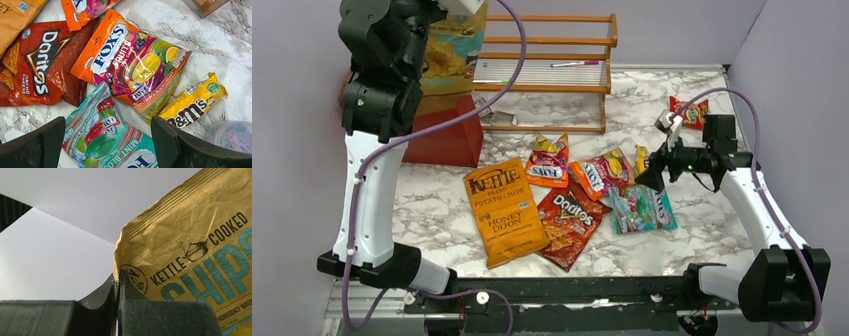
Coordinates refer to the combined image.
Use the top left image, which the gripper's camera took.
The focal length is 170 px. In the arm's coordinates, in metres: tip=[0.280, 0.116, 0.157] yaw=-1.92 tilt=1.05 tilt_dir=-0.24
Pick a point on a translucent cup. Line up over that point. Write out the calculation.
Translucent cup: at (231, 135)
Spot straight below the gripper: (122, 122)
Error right in the picture ≈ 0.144 m
Error up in the picture ≈ -0.020 m
Picture right, in the arm's axes = (cos(yaw), sin(yaw)) = (cos(-1.92), sin(-1.92)) = (-0.342, -0.940)
Picture up, in the arm's axes = (-sin(yaw), cos(yaw)) = (0.940, -0.342)
Move = error right × picture right + error up × picture up = 0.144 × (-0.342, -0.940) + (-0.020) × (0.940, -0.342) = (-0.068, -0.129) m
Target = tip + move = (0.280, 0.116) + (-0.068, -0.129) = (0.212, -0.013) m
Distance to move = √((-0.068)² + (-0.129)²) = 0.146 m
Lined up before moving (within 0.02 m)? 0.146 ≥ 0.02, so no
